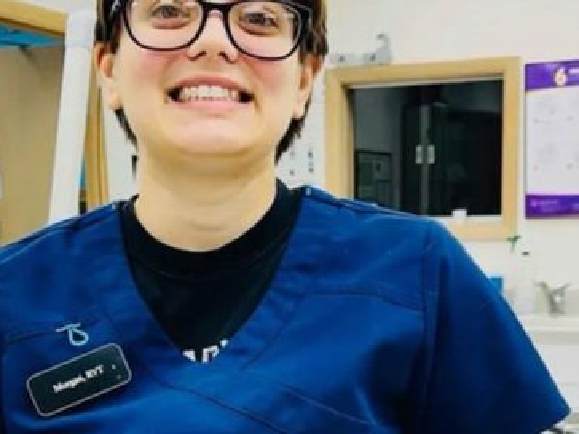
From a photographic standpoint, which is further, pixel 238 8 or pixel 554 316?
pixel 554 316

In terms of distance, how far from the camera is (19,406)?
84 centimetres

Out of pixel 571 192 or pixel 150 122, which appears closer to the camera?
pixel 150 122

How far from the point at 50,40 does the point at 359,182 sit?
155 cm

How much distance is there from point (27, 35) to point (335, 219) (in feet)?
8.13

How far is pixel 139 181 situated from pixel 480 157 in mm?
2947

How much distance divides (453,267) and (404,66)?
9.05ft

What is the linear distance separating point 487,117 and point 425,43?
0.43 meters

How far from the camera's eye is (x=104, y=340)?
2.81 feet

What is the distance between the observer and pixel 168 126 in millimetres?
813

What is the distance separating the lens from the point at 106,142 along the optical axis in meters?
3.18

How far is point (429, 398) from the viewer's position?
874 mm

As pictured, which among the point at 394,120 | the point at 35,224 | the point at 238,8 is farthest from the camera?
the point at 394,120

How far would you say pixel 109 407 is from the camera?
823 mm

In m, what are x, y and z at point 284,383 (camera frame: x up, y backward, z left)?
(-0.16, -0.81, 0.01)

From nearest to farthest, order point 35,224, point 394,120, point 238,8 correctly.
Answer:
point 238,8 < point 35,224 < point 394,120

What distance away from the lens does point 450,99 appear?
3.75 m

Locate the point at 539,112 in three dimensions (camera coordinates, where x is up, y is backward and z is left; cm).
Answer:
(42, -334, -99)

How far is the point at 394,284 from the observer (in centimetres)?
87

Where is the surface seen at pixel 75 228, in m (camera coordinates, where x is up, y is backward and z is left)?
(-0.01, -0.95, 0.25)

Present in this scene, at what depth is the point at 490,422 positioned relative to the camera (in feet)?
2.85

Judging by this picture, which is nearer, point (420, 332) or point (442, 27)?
point (420, 332)

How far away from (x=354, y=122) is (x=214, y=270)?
299 cm
